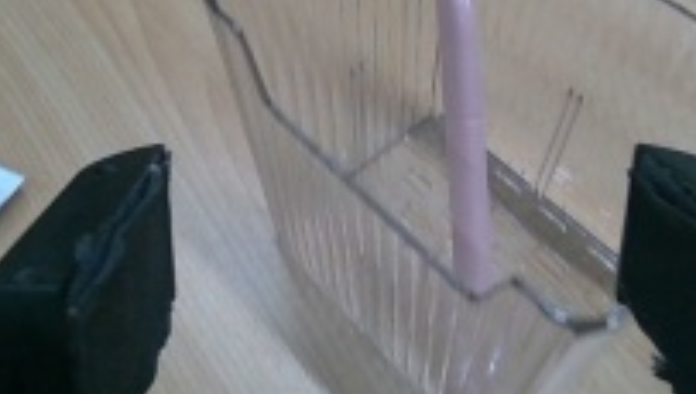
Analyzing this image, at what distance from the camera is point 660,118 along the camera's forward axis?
197 millimetres

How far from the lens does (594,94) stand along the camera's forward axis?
0.209 m

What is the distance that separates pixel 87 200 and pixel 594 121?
16.7cm

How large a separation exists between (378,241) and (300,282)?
8.1 centimetres

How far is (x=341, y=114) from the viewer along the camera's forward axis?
0.232m

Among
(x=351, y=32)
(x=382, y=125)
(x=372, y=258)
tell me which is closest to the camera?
(x=372, y=258)

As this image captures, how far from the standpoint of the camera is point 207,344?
0.229 metres

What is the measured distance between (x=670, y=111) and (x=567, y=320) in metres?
0.098

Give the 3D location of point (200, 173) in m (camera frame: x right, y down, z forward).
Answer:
(-0.052, -0.009, 0.263)

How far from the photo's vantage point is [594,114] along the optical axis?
213mm

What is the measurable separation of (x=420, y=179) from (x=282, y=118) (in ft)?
0.329

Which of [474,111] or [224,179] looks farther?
[224,179]

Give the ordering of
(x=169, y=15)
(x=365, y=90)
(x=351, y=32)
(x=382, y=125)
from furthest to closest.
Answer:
(x=169, y=15) > (x=382, y=125) > (x=365, y=90) > (x=351, y=32)

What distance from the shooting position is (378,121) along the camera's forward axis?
24.9 cm

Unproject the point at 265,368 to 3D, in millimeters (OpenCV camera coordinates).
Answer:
(-25, 51, 225)

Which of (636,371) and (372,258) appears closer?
(372,258)

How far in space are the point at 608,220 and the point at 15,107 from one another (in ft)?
0.715

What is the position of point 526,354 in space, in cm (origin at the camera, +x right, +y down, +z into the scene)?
(3.3, 2.9, 14.2)

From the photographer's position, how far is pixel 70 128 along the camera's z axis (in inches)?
10.83

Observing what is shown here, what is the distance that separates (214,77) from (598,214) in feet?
0.490

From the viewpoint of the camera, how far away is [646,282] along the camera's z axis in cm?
9.3

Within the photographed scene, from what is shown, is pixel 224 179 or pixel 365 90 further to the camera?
pixel 224 179

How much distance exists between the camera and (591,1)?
7.51 inches
